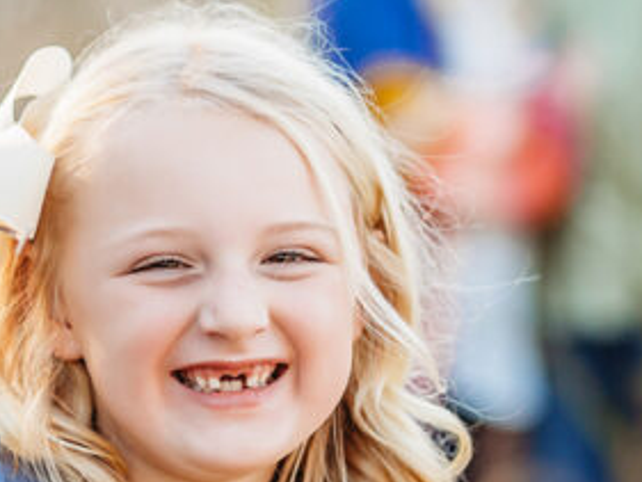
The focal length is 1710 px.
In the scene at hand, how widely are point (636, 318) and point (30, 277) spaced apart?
218 centimetres

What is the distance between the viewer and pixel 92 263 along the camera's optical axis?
1.26 m

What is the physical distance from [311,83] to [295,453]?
0.98ft

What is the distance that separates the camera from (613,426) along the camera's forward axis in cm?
324

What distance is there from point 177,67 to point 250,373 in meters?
0.25

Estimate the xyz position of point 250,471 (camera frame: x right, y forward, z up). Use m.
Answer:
(-0.05, 1.29, -0.17)

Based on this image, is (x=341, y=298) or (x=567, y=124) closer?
(x=341, y=298)

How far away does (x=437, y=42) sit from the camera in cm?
311

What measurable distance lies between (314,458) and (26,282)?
0.27 metres

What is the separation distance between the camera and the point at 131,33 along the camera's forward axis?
1.43 metres

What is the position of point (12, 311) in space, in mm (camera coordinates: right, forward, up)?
(-244, 1350, -56)

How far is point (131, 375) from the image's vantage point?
124cm

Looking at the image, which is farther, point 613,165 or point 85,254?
point 613,165

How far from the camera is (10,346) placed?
1.34 m

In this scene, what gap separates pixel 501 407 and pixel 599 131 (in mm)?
614

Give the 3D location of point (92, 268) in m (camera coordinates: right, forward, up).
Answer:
(-0.17, 1.26, -0.02)

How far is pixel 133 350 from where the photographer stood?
123 cm

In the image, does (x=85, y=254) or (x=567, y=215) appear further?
(x=567, y=215)

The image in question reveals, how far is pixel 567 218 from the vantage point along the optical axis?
342 cm

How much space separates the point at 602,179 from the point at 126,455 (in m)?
2.27

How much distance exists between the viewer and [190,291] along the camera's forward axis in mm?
1238
